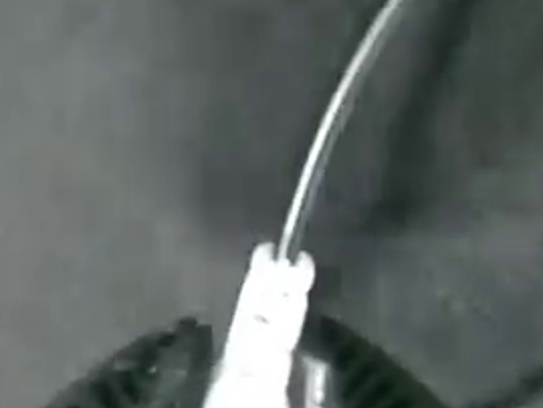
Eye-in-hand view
Can you tell how far the surface at 336,39 is from the camera?
The depth of the surface at 336,39 is 0.121 m.
How far off is the surface at 531,211 from whoever took this picture?
Relative to the camera, the surface at 531,211 sits at a depth of 0.133 m.
is the surface at 227,49 closer than 0.3 m to the camera
Yes.
Please report the distance between the lens and the surface at 348,19.
The range from the camera to the surface at 348,19 is 0.119 m.
I want to know how far the surface at 529,75 is from the camera.
The surface at 529,75 is at a depth of 0.122 m.
Depth estimate for the surface at 190,27, please.
The depth of the surface at 190,27 is 0.121 m.
If I'm looking through this camera, how far away is the surface at 430,61?
From the lens, the surface at 430,61 is about 0.122 m away.
